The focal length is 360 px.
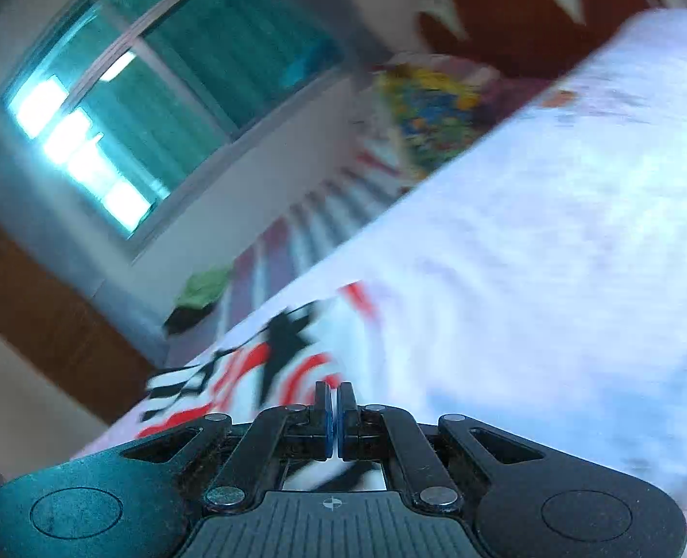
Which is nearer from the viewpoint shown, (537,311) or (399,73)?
(537,311)

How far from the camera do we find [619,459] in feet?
0.384

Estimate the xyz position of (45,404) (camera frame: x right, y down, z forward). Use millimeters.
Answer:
(-2065, 825, 1733)

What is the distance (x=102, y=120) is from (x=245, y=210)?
0.997 metres

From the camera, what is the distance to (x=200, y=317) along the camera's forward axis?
146.7cm

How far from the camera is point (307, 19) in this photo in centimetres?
140.6

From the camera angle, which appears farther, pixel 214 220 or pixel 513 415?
pixel 214 220

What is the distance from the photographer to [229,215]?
1769 mm

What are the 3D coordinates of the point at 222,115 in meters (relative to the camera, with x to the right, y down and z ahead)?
(-0.616, -0.855, 1.655)

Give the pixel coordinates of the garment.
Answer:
(255, 376)

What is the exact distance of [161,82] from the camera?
149.9cm

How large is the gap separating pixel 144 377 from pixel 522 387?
7.561 feet

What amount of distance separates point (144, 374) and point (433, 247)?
2182mm

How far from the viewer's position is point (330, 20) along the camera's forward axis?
4.623 feet

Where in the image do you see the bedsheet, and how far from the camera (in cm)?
(551, 260), 23.0 cm

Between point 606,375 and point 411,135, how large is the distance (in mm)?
1148

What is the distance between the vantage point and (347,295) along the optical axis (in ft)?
1.138

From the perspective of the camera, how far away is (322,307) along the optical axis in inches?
14.01

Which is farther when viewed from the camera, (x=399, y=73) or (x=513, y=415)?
(x=399, y=73)
